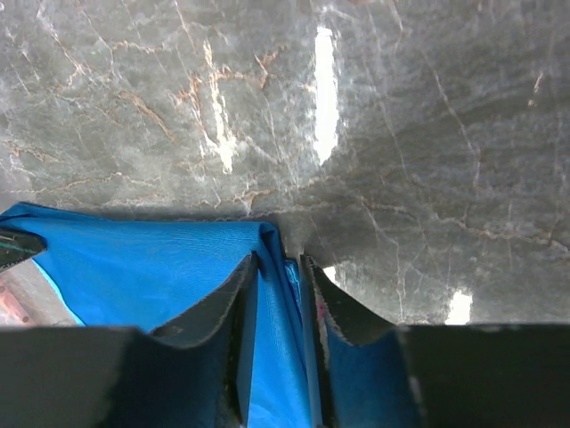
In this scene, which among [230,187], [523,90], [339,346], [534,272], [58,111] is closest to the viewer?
[339,346]

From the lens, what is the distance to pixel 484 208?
106mm

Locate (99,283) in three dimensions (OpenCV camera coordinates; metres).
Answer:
(-0.133, 0.050, 0.249)

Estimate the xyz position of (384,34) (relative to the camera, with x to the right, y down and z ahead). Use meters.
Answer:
(0.027, -0.048, 0.093)

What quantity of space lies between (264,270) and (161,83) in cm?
8.7

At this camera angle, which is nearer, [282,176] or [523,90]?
[523,90]

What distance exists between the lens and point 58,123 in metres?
0.177

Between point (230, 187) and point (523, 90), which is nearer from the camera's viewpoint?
point (523, 90)

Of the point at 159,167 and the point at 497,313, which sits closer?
the point at 497,313

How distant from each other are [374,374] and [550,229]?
0.280 ft

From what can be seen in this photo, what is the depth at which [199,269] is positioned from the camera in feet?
0.585

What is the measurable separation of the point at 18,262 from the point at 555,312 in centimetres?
30.7

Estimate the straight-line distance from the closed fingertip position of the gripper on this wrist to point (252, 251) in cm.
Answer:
1.3

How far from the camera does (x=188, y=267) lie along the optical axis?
182mm

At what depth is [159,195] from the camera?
172mm

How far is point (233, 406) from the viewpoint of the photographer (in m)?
0.084

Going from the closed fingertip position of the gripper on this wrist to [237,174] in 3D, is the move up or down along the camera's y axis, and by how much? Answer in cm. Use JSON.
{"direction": "up", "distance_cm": 3.7}

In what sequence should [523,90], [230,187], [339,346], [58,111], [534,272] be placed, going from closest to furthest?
[339,346] < [523,90] < [534,272] < [230,187] < [58,111]

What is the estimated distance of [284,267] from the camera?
0.154 metres

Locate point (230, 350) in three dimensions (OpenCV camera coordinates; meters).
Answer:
(-0.012, 0.031, 0.080)

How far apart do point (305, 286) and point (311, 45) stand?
0.087 m

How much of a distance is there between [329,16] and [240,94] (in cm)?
4.0

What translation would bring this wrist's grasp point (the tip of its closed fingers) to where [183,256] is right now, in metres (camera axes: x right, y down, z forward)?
(-0.050, 0.000, 0.030)

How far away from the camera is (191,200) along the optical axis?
0.163 metres

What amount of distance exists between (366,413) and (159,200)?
146 millimetres

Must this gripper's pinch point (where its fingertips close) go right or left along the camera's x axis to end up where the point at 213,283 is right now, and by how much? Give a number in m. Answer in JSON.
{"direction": "left", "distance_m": 0.035}

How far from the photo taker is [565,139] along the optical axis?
0.088m
